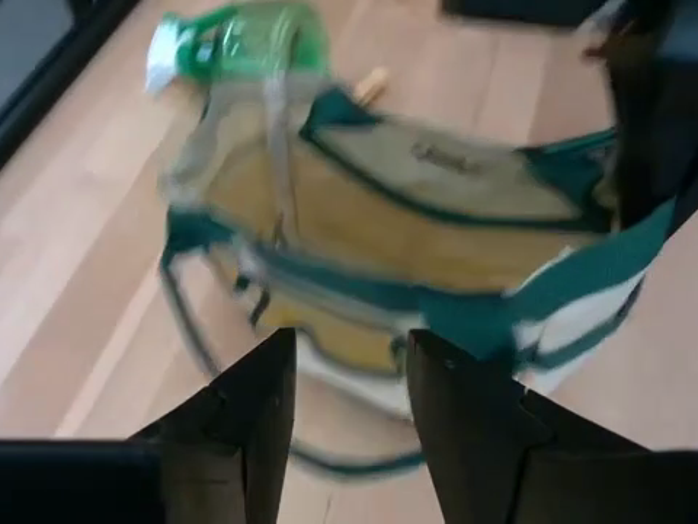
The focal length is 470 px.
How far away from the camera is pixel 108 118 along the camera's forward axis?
371mm

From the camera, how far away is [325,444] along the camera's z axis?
0.283 meters

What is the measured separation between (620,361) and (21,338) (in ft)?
1.306

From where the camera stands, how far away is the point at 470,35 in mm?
463

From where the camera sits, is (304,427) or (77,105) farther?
(77,105)

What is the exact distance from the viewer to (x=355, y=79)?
42.1 centimetres

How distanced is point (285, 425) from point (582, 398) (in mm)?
287

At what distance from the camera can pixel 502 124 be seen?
41.6 centimetres

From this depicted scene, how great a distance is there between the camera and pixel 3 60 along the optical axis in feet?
4.749

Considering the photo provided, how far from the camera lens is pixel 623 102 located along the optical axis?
6.98 inches

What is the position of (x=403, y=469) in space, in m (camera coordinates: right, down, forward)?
(0.032, 0.124, 0.283)

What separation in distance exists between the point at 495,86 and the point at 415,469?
1.091 ft

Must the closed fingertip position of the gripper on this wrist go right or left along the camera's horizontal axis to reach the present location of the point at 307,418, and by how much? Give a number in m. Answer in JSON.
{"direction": "left", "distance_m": 0.026}

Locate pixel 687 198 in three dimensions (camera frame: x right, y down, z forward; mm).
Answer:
(126, -24, 187)

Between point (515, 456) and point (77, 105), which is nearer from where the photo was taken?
point (515, 456)

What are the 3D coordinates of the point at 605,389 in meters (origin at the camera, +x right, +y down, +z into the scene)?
(0.167, 0.083, 0.321)

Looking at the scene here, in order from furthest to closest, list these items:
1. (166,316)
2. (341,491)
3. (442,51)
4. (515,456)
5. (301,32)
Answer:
(442,51), (301,32), (166,316), (341,491), (515,456)

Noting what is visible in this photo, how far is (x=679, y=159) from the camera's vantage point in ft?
0.597

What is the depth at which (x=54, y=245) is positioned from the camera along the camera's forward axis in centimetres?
31.7

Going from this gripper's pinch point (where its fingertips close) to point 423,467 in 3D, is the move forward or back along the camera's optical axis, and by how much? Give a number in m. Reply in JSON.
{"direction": "forward", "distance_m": 0.175}

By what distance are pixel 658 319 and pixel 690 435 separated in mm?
78

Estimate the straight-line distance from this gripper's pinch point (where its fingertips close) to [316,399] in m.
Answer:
0.197

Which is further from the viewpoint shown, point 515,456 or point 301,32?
point 301,32

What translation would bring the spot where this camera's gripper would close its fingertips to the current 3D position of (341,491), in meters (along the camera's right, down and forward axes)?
(-0.005, 0.114, 0.163)

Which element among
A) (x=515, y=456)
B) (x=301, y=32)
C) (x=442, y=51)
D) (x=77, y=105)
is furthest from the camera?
(x=442, y=51)

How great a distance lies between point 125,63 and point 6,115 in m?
0.110

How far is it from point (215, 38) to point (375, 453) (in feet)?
1.025
